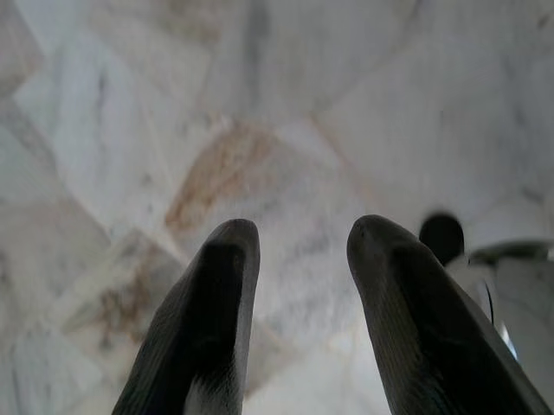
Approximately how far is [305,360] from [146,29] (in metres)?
0.771

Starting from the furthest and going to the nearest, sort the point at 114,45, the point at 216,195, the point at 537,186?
1. the point at 114,45
2. the point at 216,195
3. the point at 537,186

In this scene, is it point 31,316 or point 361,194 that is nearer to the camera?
point 361,194

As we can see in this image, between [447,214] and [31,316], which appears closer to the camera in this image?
[447,214]

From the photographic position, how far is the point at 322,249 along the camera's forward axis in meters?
0.667

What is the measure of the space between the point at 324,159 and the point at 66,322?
2.346 feet

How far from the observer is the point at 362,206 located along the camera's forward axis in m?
0.648

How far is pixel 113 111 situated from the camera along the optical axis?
79.9cm

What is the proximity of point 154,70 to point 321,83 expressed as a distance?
36.6 cm

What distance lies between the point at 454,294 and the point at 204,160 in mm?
693

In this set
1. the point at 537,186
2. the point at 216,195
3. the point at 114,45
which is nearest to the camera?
the point at 537,186

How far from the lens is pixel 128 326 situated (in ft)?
2.585

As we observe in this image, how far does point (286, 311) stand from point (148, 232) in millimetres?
339

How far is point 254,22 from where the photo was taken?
69.8 cm

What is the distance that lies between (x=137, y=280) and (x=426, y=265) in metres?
0.798

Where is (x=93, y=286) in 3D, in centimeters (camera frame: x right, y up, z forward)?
(-42.9, -18.6, 81.6)

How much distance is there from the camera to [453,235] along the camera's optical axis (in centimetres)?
60.6

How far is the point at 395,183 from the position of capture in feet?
2.081

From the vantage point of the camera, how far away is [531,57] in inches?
23.22

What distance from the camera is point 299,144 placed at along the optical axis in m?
0.675

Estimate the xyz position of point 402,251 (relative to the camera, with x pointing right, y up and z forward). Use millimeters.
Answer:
(25, -9, 73)

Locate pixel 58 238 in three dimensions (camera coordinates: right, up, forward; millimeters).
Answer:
(-529, -77, 848)

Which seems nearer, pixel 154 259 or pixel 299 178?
pixel 299 178
